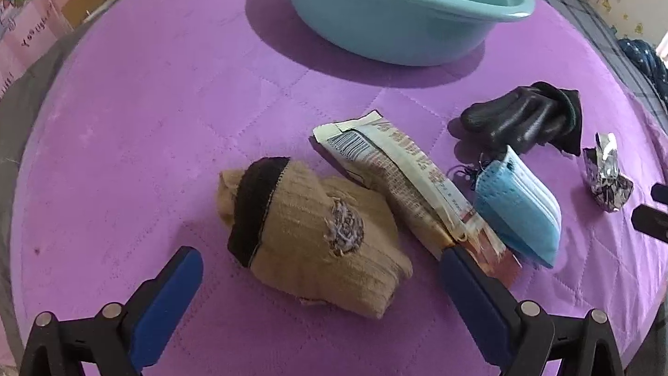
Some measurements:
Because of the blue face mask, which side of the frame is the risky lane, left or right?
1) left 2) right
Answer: 2) right
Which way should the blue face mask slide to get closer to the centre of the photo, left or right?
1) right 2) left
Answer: 2) left
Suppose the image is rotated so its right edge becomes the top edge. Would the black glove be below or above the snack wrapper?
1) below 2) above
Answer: 2) above
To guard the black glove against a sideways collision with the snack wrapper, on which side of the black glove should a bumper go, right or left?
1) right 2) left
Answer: 2) left
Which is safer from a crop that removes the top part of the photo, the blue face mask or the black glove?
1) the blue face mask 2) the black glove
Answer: 1) the blue face mask
